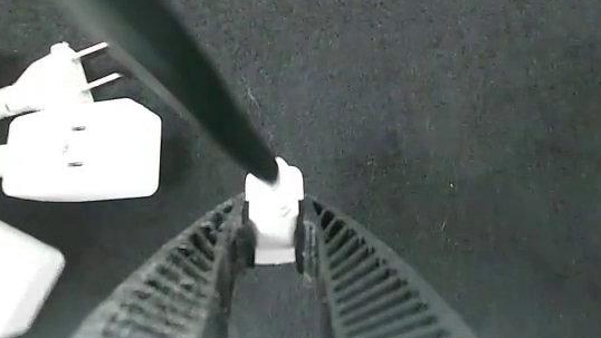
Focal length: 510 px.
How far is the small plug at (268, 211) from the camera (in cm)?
12.2
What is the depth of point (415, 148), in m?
0.19
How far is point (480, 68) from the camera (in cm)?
19.8
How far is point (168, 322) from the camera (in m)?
0.09
